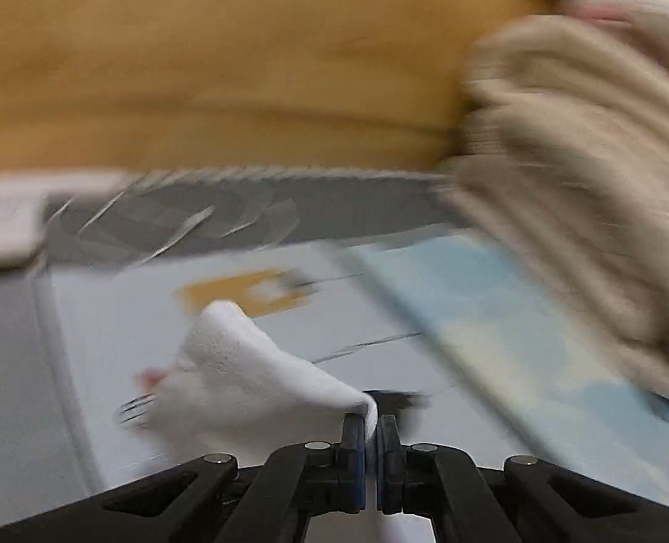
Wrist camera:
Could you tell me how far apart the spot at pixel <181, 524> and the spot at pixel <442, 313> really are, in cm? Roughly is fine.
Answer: Approximately 44 centimeters
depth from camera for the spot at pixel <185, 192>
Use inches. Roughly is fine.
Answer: Approximately 21 inches
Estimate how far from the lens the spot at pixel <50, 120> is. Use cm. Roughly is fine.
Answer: Approximately 43 centimeters
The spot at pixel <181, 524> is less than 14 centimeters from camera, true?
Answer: Yep
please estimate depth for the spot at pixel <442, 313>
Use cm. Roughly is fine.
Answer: Approximately 48 centimeters
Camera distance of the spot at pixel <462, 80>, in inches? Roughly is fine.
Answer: Approximately 28 inches
